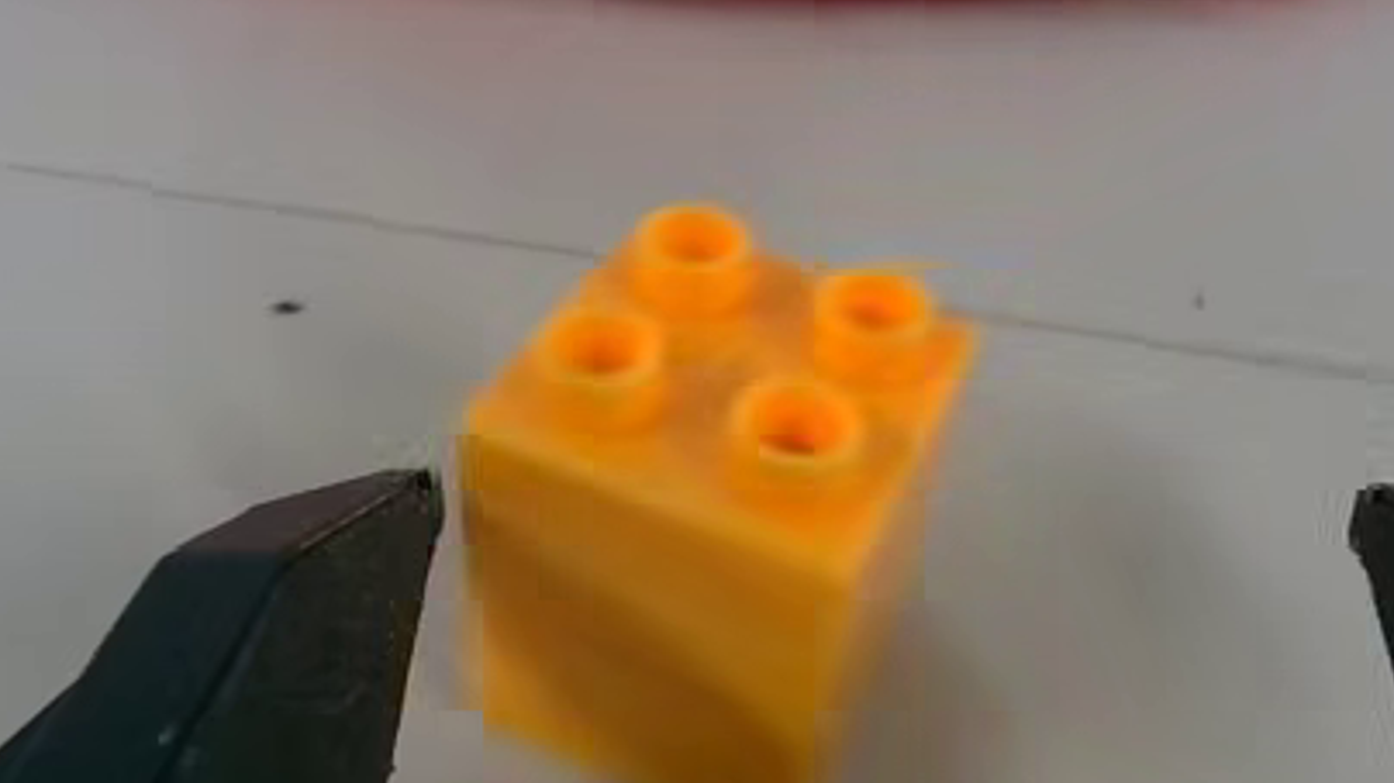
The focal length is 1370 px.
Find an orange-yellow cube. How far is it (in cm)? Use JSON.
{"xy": [702, 453], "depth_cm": 10.8}
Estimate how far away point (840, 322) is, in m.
0.115
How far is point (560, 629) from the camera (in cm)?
11.6
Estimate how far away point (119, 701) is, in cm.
6.4
